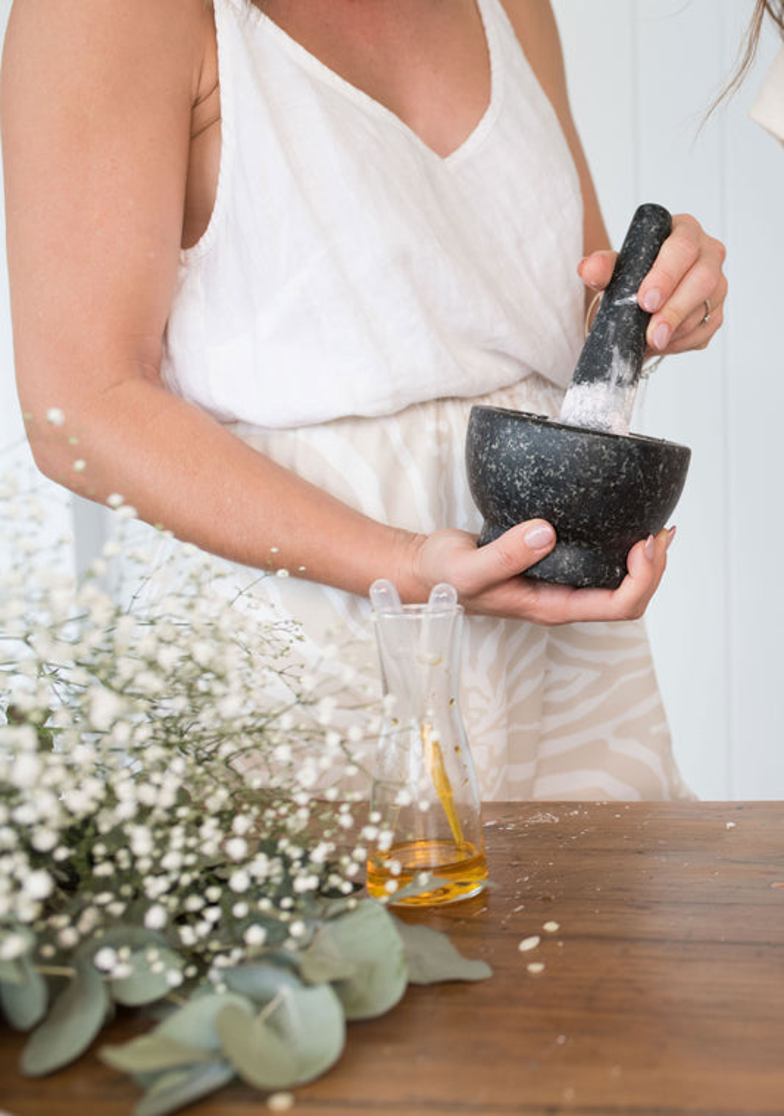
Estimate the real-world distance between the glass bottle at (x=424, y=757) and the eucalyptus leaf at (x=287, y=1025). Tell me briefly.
Straight line: 0.20 metres.
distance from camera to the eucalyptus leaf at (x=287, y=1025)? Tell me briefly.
Approximately 0.84 metres.
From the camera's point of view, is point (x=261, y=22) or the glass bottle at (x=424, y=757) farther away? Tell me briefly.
It's point (x=261, y=22).
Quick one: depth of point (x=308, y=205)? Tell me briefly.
1.27 metres from the camera.
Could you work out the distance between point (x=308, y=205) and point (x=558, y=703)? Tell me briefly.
About 0.44 metres apart.
